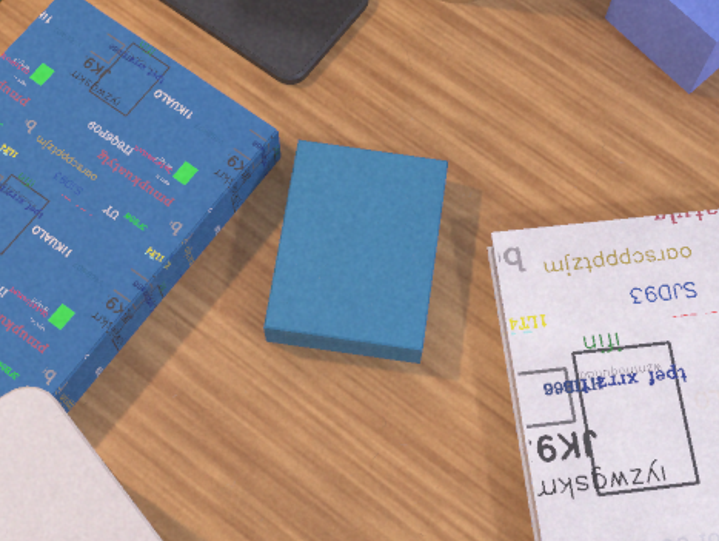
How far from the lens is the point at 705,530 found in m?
0.536

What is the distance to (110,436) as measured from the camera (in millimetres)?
567

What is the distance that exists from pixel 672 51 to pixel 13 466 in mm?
376

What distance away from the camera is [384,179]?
23.16 inches

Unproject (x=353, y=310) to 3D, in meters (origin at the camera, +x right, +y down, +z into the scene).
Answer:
(-0.003, 0.018, 0.565)

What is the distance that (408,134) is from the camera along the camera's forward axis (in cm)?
62.2

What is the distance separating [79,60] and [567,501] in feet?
1.000

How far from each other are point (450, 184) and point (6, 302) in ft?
0.704

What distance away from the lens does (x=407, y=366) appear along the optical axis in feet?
1.902

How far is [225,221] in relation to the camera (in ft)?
1.971

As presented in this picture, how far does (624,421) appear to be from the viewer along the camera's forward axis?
552 mm

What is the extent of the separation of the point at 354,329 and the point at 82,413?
5.08 inches

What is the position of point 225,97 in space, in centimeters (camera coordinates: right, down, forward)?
(-6.3, -8.1, 59.4)

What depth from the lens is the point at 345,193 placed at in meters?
0.585

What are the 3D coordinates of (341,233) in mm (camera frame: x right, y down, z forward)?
(-8, -17, 578)

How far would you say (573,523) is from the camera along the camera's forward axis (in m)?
0.536
